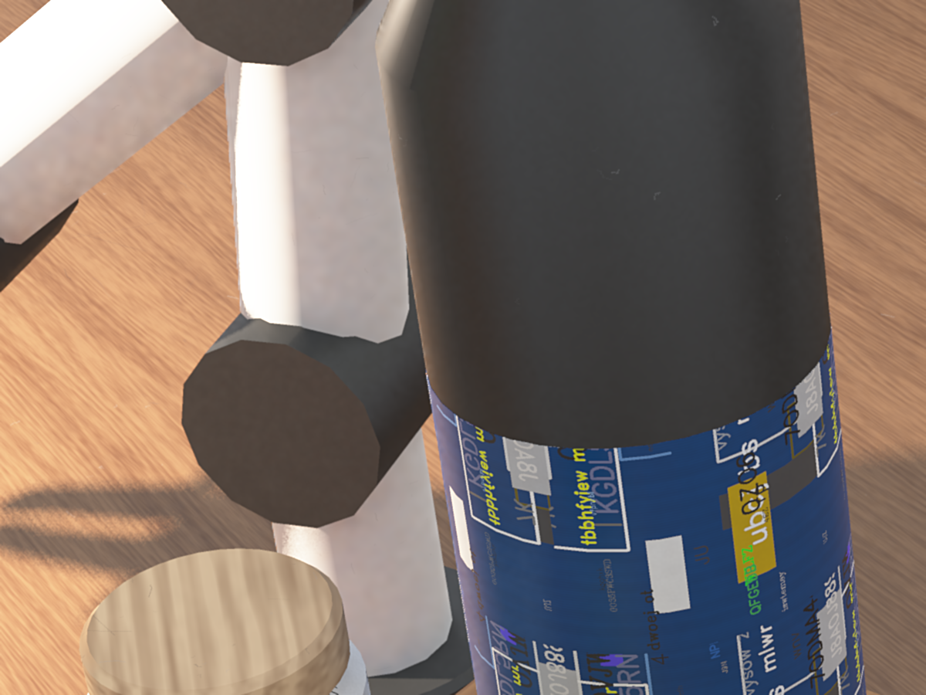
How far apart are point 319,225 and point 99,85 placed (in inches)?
4.58

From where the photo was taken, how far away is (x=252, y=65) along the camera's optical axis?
5.333 feet

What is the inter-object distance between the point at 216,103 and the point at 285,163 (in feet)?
2.66

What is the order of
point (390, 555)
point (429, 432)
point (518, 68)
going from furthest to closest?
1. point (429, 432)
2. point (390, 555)
3. point (518, 68)

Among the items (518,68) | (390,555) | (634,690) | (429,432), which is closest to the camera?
(518,68)

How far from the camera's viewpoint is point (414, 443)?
5.740 ft

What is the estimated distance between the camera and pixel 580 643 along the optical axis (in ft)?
2.61

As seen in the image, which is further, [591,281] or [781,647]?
[781,647]

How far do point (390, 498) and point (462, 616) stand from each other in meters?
0.10

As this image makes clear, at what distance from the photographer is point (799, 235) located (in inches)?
30.21

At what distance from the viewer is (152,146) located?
7.889ft

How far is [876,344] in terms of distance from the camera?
206.5 cm

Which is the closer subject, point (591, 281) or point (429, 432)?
point (591, 281)

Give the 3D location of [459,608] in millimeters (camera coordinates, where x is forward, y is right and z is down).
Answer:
(1828, -2, 128)

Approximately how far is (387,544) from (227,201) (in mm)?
607

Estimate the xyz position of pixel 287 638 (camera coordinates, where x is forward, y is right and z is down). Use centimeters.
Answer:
(79.0, -3.7, 6.2)

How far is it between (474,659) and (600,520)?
0.230 feet

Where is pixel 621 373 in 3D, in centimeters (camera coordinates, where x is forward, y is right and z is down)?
(75.8, 3.2, 0.5)

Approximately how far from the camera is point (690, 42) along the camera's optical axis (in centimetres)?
73.1

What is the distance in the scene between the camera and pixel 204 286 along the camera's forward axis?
2.23m

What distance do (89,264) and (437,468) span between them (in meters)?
0.36

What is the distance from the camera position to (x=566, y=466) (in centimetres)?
77.1
